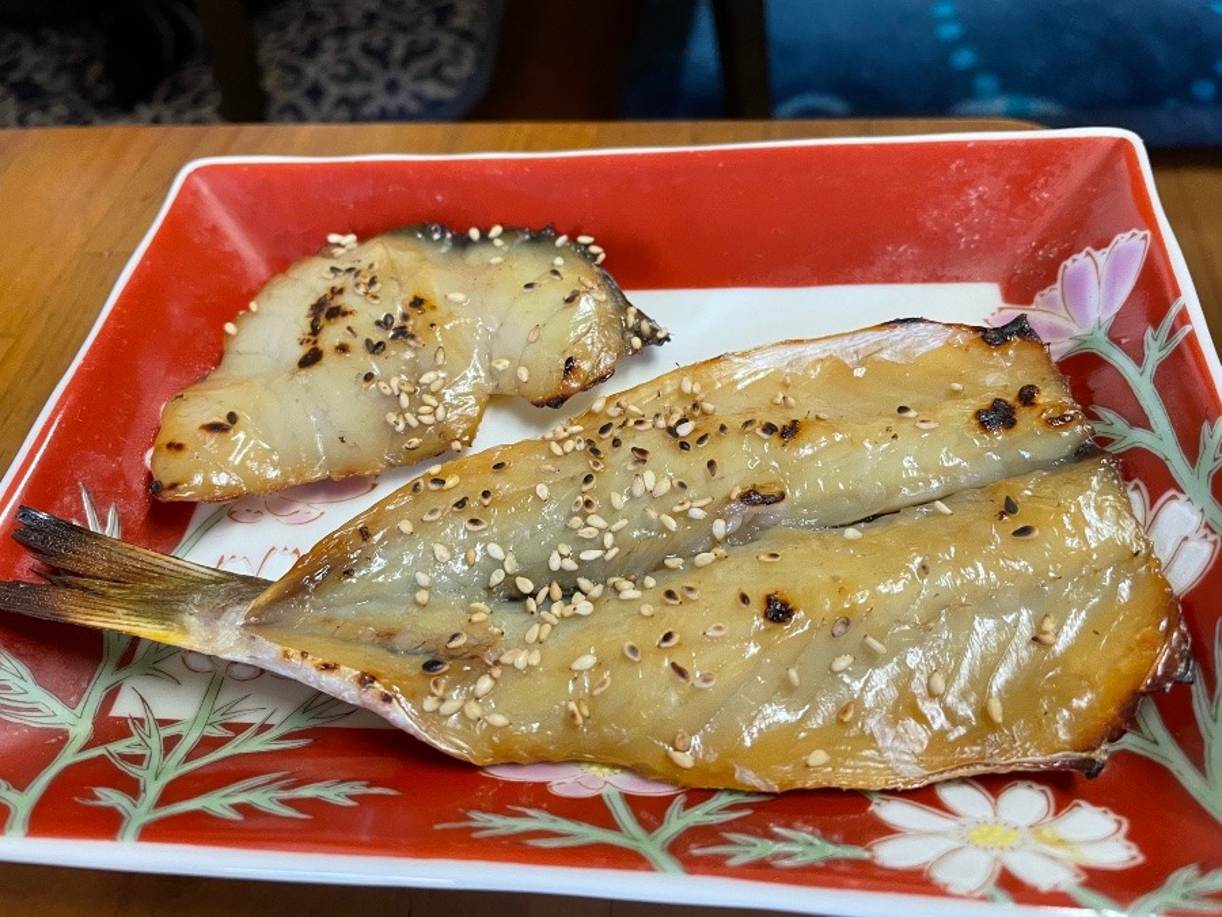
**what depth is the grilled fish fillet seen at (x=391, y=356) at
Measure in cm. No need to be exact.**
19

